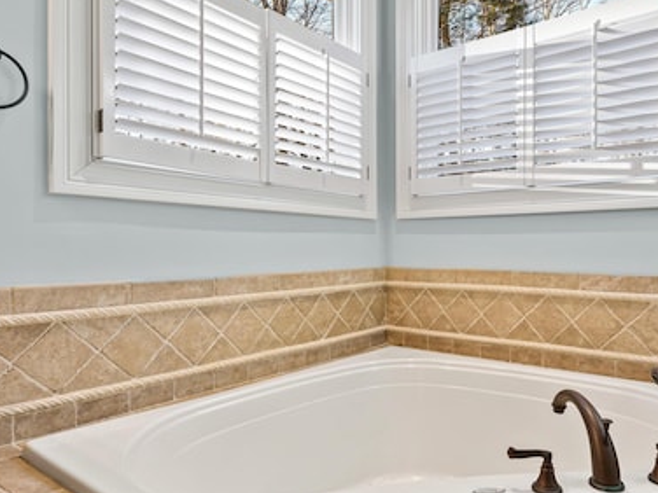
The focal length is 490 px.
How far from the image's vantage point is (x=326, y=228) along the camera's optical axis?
2274 mm

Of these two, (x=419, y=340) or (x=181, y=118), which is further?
(x=419, y=340)

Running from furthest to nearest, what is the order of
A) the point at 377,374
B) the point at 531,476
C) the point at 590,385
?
the point at 377,374
the point at 590,385
the point at 531,476

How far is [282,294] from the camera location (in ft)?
6.70

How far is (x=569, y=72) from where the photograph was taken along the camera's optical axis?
1.90m

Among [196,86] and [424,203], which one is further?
[424,203]

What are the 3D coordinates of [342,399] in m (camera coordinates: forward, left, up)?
(1.91, -0.06, -0.60)

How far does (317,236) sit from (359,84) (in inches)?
31.5

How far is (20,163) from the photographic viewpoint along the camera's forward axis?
1.48 metres

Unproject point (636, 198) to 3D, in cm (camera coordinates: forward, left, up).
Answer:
(169, -115, 18)

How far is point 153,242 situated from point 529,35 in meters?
1.69

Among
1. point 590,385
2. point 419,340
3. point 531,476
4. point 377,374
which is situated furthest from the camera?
point 419,340

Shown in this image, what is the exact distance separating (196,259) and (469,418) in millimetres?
1190

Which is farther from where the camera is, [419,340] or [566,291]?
[419,340]

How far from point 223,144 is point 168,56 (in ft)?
1.03

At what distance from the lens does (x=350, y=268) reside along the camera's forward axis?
2.36m

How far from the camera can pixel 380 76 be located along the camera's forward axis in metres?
2.58

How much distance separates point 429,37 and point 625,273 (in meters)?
1.49

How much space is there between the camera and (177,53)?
1766 millimetres

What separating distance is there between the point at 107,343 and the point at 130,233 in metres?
0.34

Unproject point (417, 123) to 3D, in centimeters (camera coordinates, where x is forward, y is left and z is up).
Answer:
(243, -45, 61)

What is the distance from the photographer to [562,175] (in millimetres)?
1900

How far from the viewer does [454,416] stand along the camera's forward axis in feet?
6.27
